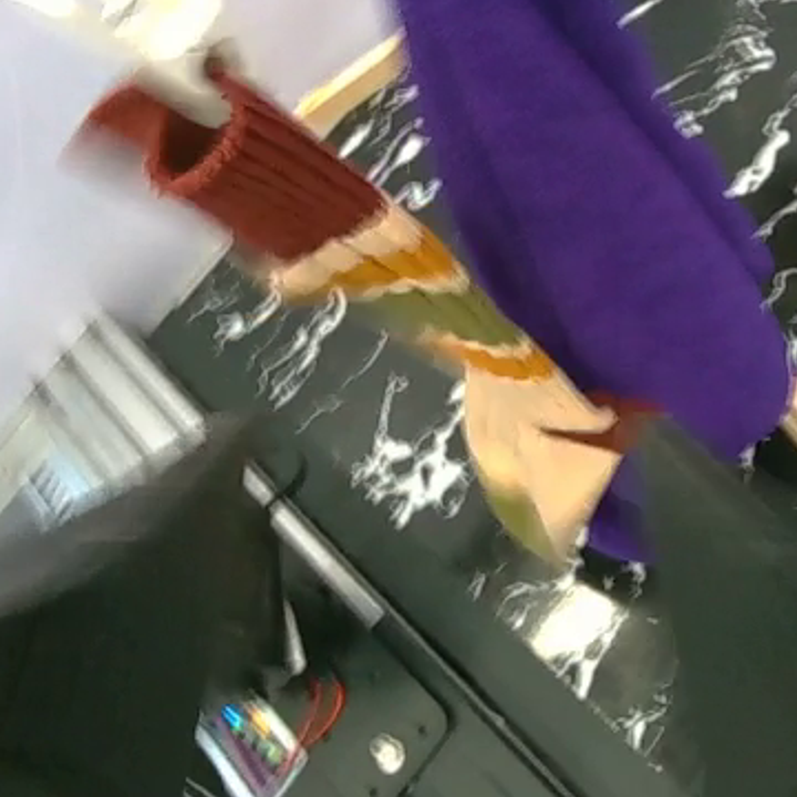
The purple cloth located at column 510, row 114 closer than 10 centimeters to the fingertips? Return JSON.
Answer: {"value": true}
